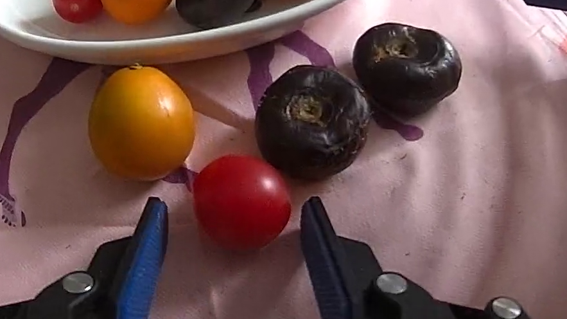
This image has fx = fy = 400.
If I flick the yellow-orange fruit at (x=141, y=131) sideways toward whichever left-or-right border of the image is farthest, does it go right or left?
Answer:
Right
Which way, left or right in the image, would the red tomato at (x=241, y=200) be shoved if the yellow-orange fruit at (x=141, y=131) were pushed straight into it?
Answer:
Right
Of the two sideways gaps around the white oval plate at (x=26, y=13), is the gap to the left border the smaller one?
Answer:
Yes
